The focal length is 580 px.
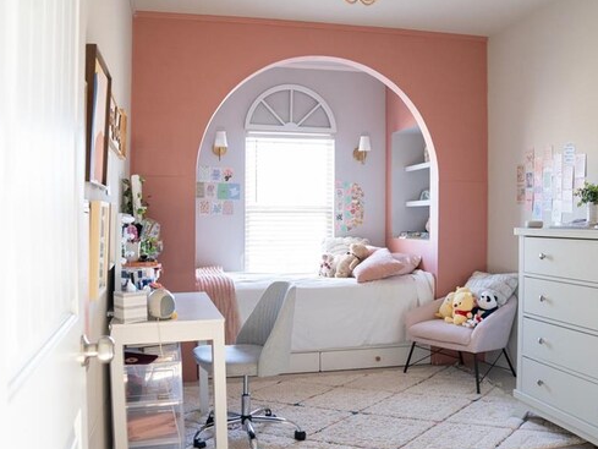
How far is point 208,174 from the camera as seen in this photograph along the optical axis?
5.65 metres

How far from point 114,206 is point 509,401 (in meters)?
2.68

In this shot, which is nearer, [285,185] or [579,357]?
[579,357]

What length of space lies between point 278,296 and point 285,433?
75cm

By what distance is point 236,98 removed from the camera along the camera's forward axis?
5716mm

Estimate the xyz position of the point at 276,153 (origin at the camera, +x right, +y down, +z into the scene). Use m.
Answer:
(-0.22, -0.72, 5.89)

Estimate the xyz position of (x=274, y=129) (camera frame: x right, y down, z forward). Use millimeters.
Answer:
(-243, -952, 5814)

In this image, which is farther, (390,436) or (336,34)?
(336,34)

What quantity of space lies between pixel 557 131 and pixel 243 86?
2999 millimetres

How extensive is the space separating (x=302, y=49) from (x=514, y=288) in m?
2.37

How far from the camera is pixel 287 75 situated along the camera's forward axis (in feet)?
19.2

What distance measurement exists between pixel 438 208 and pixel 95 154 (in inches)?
122

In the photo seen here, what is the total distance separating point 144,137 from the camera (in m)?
4.20

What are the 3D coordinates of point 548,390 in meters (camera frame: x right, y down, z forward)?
(1.31, 0.87, 2.98)

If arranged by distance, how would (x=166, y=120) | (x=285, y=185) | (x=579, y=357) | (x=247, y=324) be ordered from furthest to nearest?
(x=285, y=185) > (x=166, y=120) > (x=247, y=324) > (x=579, y=357)

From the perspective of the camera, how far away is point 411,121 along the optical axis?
5436 mm

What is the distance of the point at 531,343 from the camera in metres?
3.14

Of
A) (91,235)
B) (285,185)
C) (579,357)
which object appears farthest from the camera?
(285,185)

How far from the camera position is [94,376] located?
7.62 feet

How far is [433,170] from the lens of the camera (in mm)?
4756

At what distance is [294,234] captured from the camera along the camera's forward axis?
5.96 metres

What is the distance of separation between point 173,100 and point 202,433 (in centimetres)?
236

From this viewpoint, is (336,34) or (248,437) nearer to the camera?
(248,437)
